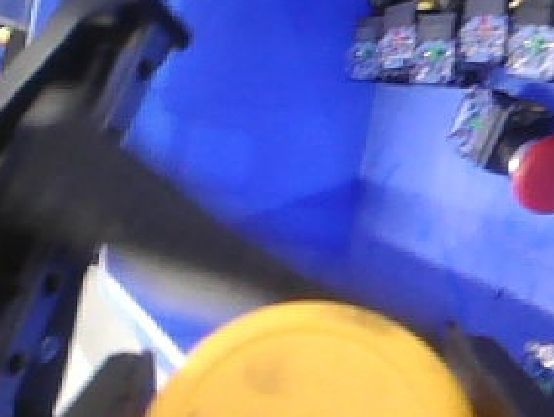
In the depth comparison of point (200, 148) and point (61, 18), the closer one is point (61, 18).
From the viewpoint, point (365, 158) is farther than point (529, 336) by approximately sixteen centimetres.
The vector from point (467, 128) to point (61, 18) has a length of thirty-one centimetres.
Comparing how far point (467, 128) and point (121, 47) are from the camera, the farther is point (467, 128).
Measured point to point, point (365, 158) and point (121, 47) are forty-three centimetres apart.
